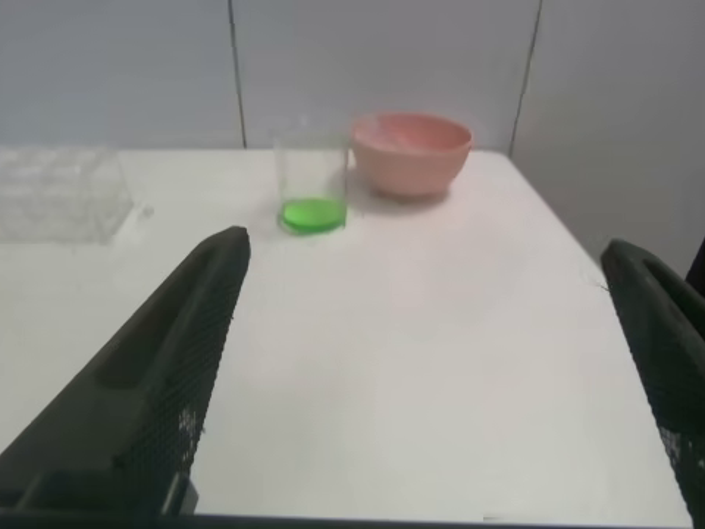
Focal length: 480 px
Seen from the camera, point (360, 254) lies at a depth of 18.7 in.
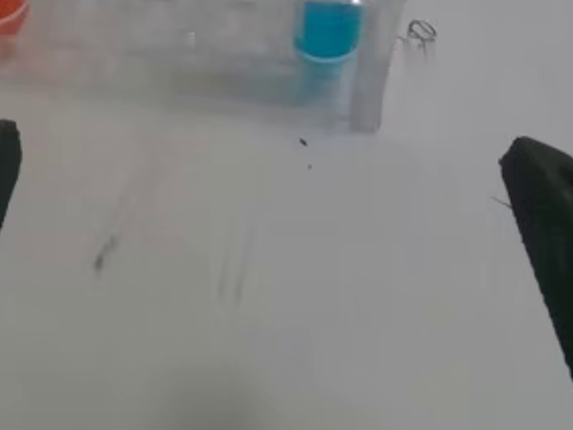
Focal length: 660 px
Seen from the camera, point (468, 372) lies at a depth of 9.2 in.
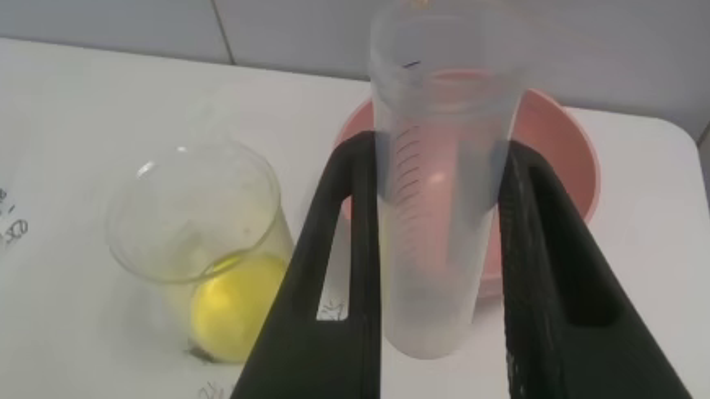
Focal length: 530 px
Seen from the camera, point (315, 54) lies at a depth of 17.3 in.
